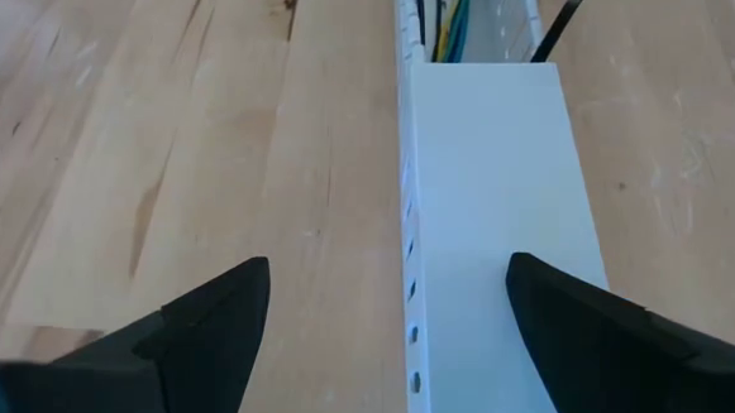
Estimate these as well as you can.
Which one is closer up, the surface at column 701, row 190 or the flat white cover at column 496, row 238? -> The flat white cover at column 496, row 238 is nearer.
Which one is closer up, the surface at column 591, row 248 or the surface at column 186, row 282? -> The surface at column 591, row 248 is nearer.
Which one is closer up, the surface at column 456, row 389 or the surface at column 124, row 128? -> The surface at column 456, row 389 is nearer.
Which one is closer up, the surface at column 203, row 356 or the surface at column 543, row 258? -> The surface at column 203, row 356 is nearer.
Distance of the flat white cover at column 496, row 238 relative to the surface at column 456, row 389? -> It's about 0.039 m.
